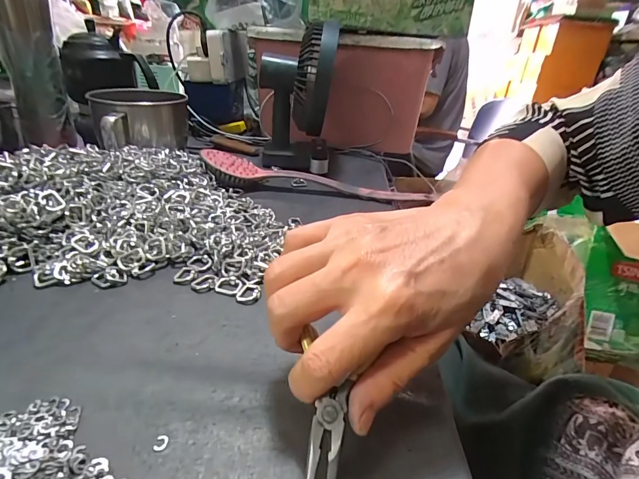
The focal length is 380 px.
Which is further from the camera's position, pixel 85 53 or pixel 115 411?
pixel 85 53

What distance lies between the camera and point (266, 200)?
0.489m

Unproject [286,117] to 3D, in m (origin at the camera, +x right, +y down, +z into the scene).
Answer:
(-0.056, -0.209, 0.643)

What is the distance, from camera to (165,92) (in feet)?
2.024

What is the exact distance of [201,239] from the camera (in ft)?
1.193

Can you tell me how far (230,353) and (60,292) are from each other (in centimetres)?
15.6

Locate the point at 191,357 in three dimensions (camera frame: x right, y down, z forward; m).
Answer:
(-0.082, 0.076, 0.250)

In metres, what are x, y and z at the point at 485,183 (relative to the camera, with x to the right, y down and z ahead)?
(0.109, -0.037, 0.248)

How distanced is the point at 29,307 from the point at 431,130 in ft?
4.179

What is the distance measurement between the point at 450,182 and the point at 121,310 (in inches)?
36.35

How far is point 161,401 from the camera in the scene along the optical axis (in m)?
0.216

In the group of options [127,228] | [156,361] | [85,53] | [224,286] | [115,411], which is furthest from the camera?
[85,53]

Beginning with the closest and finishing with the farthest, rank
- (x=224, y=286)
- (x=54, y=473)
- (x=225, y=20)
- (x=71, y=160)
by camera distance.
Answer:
(x=54, y=473), (x=224, y=286), (x=71, y=160), (x=225, y=20)

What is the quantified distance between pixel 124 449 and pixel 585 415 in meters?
0.392

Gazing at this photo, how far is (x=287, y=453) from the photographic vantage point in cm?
19.9

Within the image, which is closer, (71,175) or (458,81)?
(71,175)

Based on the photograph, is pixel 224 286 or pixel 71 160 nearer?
pixel 224 286

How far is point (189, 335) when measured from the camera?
26.8cm

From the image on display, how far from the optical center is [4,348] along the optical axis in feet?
0.821

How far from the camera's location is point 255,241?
358mm

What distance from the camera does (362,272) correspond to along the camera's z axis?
0.180m

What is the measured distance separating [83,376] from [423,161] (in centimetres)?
139.3

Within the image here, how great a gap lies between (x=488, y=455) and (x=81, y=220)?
1.377ft
